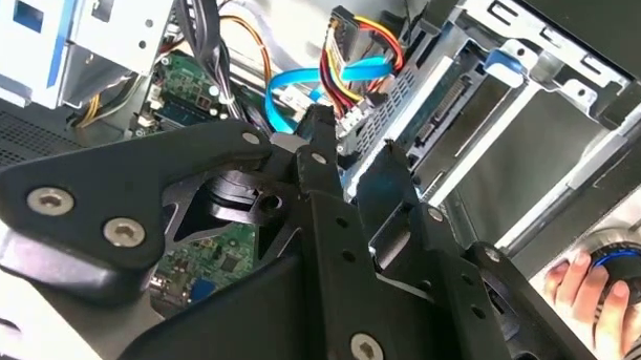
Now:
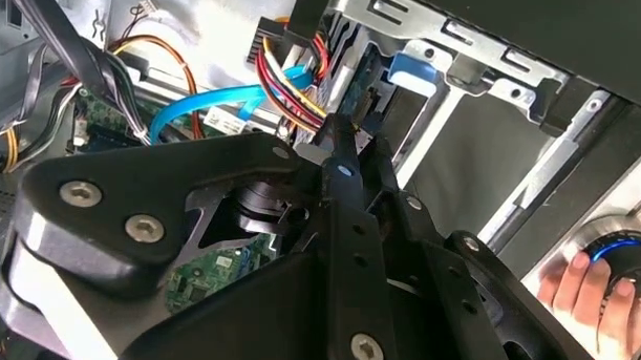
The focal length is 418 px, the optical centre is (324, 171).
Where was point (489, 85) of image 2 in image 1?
[557, 86]
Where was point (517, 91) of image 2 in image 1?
[583, 91]
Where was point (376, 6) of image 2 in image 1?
[494, 9]
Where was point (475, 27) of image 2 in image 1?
[569, 34]
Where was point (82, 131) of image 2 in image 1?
[155, 97]
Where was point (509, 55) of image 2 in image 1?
[587, 59]
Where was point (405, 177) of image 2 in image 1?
[477, 155]
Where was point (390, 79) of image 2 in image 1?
[486, 69]
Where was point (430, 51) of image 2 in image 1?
[522, 51]
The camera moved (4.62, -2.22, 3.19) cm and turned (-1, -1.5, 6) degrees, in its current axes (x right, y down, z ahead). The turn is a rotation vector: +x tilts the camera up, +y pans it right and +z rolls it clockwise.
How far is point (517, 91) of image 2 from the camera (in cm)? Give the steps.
Match in image 1: (583, 91)
Lens distortion: small
Corrected for the turn = (583, 91) rotated by (1, 1.5, -6) degrees = (589, 54)
Parallax in x = 589 - 517 = 72 px
Pixels from centre = 589 - 324 = 265 px
Depth = (focal length * move right - pixels from centre * move ahead) / parallax = (418 * 4.62 - 265 * 3.19) / 72 = (1931.16 - 845.35) / 72 = 1085.81 / 72 = 15.1 cm
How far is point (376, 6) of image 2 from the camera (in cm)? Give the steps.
Match in image 1: (494, 9)
Lens distortion: small
Corrected for the turn = (494, 9) rotated by (1, 1.5, -6) degrees = (490, -19)
Parallax in x = 490 - 376 = 114 px
Pixels from centre = 490 - 324 = 166 px
Depth = (focal length * move right - pixels from centre * move ahead) / parallax = (418 * 4.62 - 166 * 3.19) / 114 = (1931.16 - 529.54) / 114 = 1401.62 / 114 = 12.3 cm
